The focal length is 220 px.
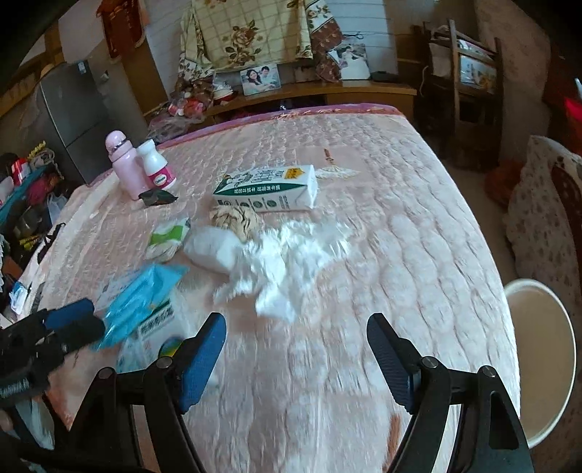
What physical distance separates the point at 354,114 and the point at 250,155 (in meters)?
0.302

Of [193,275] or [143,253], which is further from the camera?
[143,253]

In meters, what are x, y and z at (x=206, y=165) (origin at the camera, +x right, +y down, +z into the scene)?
(-0.182, -0.196, 0.418)

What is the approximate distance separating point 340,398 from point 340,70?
1.601 meters

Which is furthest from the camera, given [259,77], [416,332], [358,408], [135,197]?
[259,77]

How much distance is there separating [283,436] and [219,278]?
15.9 cm

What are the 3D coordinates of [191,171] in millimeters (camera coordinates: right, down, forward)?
(-214, -182, 412)

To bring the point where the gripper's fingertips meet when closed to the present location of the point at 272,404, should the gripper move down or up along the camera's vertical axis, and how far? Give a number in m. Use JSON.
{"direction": "down", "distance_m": 0.069}

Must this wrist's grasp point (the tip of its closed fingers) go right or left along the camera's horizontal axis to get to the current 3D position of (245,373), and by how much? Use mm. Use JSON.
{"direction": "left", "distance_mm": 38}

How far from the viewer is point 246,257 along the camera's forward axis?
0.187 m

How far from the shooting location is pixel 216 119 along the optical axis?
1.202 m

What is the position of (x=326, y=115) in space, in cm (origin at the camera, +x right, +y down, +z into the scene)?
(8.6, -36.9, 49.0)

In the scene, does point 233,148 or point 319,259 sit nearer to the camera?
point 319,259

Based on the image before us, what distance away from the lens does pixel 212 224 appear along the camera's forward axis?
0.219 meters

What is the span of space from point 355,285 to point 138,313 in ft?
0.634

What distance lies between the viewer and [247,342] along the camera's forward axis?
173 mm

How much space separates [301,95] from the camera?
107.0 cm

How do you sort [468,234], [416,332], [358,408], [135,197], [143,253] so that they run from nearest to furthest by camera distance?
[358,408], [416,332], [468,234], [143,253], [135,197]

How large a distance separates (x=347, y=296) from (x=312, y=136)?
0.358 meters

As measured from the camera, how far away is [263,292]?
0.174m

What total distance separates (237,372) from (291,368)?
43 millimetres

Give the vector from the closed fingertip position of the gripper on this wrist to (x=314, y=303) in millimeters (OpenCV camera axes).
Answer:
(16, 2, 56)

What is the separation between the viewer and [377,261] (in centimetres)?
19.8

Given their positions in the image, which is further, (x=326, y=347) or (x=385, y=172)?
(x=385, y=172)

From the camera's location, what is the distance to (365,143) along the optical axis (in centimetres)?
35.2

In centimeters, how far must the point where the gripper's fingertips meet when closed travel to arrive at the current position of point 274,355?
5.3

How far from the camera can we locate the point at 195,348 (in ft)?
0.262
